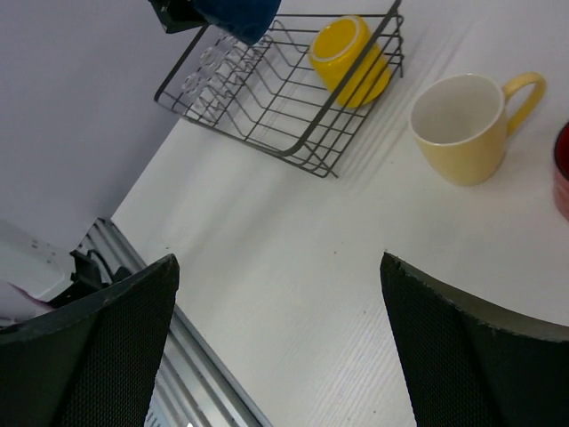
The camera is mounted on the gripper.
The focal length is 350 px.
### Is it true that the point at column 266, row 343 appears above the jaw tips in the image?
No.

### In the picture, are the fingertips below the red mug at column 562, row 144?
Yes.

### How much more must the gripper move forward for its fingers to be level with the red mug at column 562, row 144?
141 millimetres more.

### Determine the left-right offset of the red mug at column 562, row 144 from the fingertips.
229 millimetres to the right or so.

